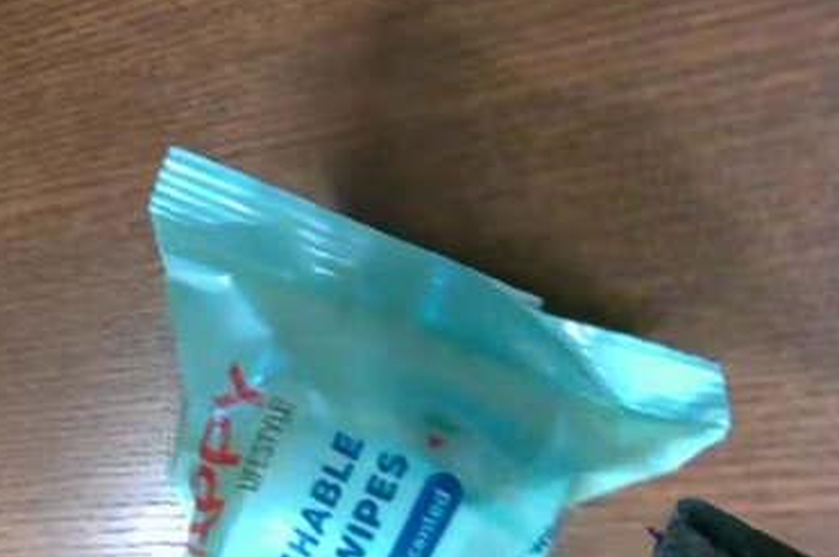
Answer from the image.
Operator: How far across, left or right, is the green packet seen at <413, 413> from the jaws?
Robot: 13 millimetres right.
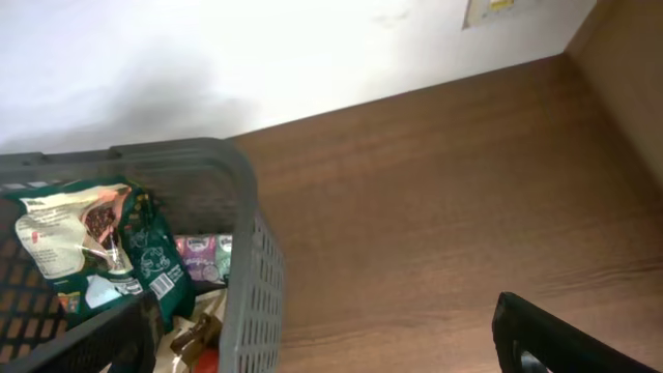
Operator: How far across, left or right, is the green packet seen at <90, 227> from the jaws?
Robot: 296 millimetres left.
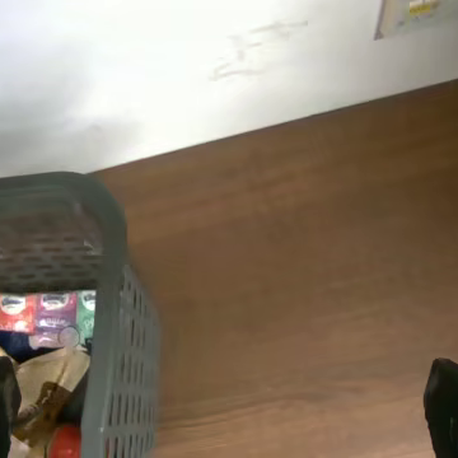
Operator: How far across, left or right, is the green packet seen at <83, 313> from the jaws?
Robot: 171 millimetres left.
